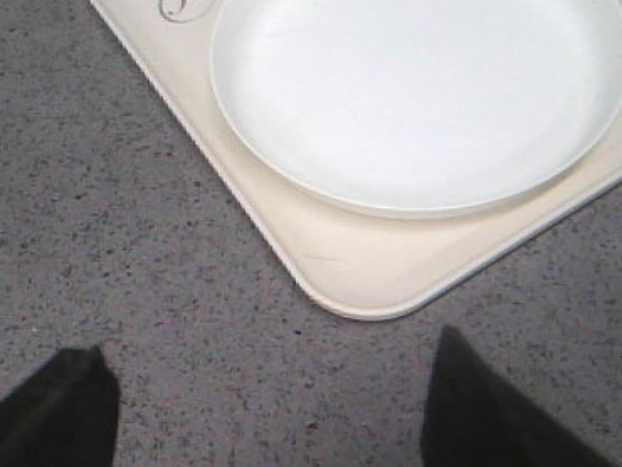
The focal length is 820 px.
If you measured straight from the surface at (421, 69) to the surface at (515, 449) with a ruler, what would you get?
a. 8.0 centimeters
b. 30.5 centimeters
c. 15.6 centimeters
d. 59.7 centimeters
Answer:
b
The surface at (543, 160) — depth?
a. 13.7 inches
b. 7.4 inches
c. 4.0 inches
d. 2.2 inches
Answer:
a
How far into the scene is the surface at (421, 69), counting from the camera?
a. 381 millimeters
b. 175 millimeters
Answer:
a
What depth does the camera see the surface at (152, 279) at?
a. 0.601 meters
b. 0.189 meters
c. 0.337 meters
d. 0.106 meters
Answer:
c
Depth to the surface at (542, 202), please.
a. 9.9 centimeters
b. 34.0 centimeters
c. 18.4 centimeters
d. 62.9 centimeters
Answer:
b
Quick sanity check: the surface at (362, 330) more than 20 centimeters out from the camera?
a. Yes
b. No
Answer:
a
